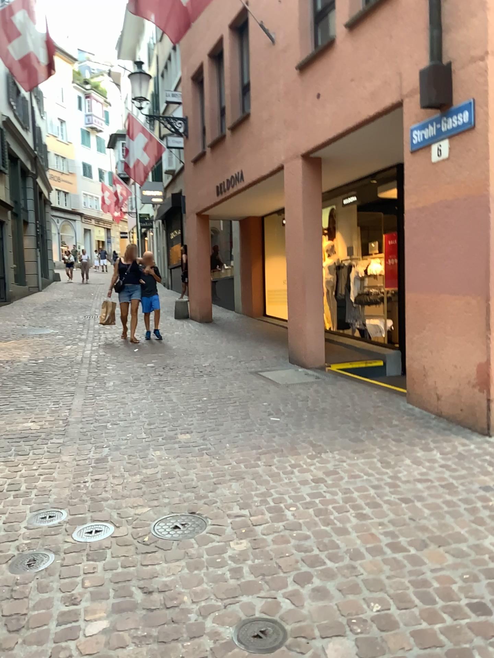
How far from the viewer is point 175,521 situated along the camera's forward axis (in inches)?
111

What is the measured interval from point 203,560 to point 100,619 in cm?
53

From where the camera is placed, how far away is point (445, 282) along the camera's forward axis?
14.6 feet

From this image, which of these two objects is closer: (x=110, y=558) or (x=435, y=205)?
(x=110, y=558)

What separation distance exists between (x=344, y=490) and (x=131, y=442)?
1724 mm

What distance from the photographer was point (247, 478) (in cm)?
337

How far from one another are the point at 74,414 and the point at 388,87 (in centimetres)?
406

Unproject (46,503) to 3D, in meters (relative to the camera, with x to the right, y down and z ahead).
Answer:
(-1.13, 1.03, 3.09)

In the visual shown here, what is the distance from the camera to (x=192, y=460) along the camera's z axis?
371 centimetres

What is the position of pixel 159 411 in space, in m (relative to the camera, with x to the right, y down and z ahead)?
(-0.77, 0.80, 4.86)

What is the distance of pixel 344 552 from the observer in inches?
97.3

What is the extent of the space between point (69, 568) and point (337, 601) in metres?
1.18

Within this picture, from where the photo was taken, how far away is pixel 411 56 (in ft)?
14.9

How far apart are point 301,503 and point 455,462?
1157 millimetres

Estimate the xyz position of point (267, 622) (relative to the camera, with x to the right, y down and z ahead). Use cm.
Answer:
(8, 113, 206)

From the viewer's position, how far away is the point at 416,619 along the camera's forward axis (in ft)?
6.60

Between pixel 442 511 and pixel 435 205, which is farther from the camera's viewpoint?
pixel 435 205

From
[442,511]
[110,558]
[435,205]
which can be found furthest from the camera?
[435,205]

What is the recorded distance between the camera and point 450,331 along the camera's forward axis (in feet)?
14.6

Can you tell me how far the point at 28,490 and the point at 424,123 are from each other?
12.8 feet

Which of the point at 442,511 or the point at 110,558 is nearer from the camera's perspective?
the point at 110,558

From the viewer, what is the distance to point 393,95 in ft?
16.0

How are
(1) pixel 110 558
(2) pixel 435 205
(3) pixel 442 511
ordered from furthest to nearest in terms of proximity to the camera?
(2) pixel 435 205 > (3) pixel 442 511 > (1) pixel 110 558
